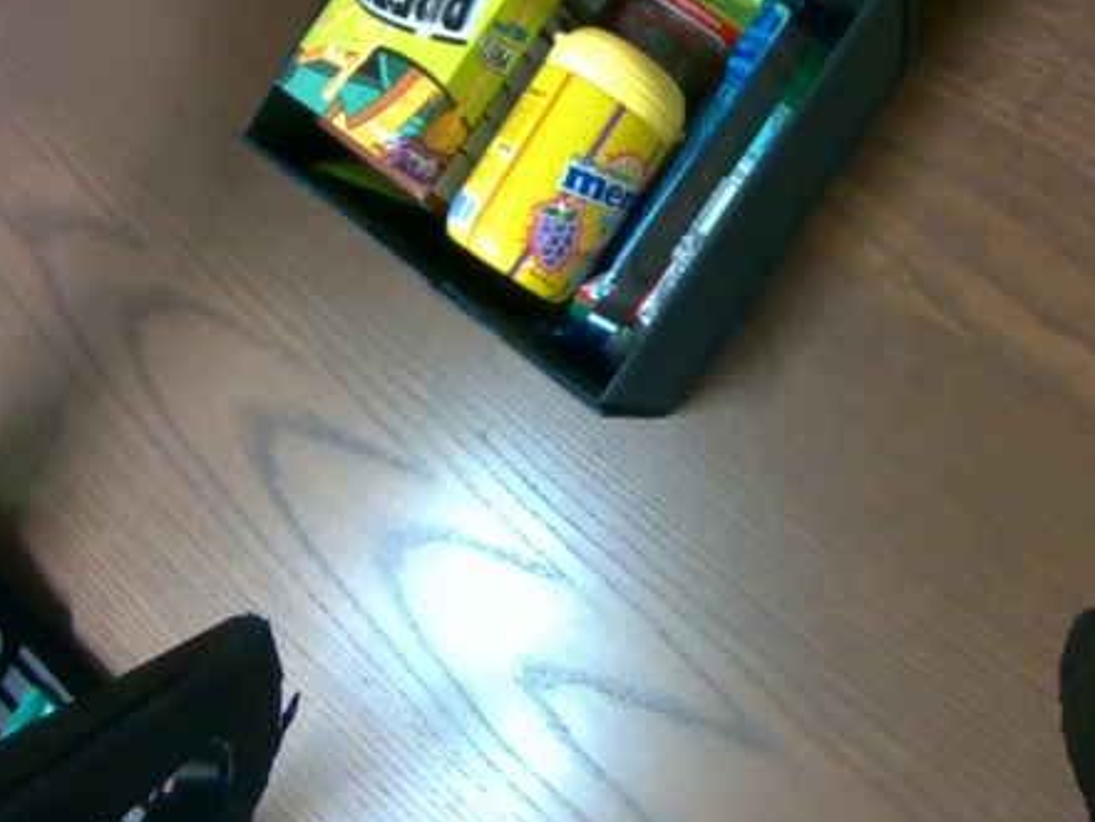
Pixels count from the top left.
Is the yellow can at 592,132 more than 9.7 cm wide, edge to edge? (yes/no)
No.
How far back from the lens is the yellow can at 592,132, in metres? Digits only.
0.283
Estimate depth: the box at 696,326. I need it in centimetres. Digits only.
30.6
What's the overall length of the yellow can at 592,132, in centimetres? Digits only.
9.3
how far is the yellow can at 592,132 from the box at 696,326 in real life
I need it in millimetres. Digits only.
80
